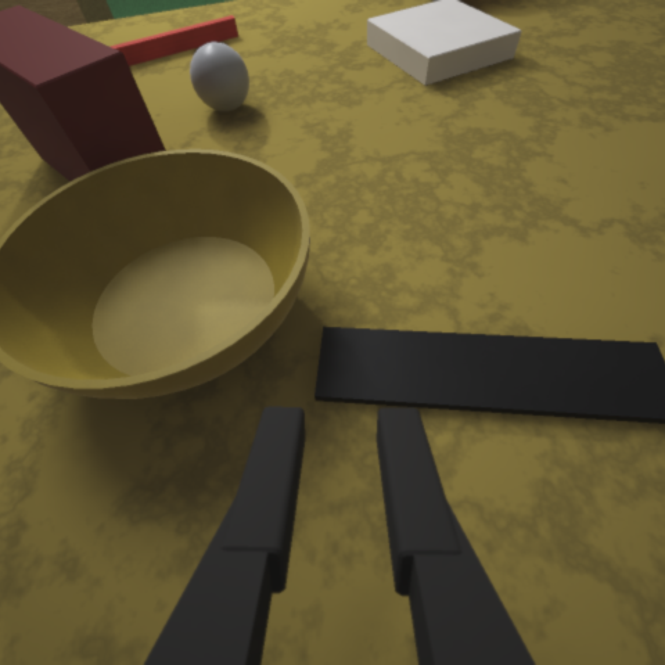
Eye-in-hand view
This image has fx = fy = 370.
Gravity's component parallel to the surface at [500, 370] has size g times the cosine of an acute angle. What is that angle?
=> Approximately 90 deg
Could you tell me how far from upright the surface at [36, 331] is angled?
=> Approximately 26 deg
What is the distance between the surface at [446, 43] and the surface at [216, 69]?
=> Approximately 182 millimetres
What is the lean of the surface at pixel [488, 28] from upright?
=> Approximately 90 deg
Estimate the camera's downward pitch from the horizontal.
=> Approximately 57 deg
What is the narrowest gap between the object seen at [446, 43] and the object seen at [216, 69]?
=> Approximately 129 millimetres
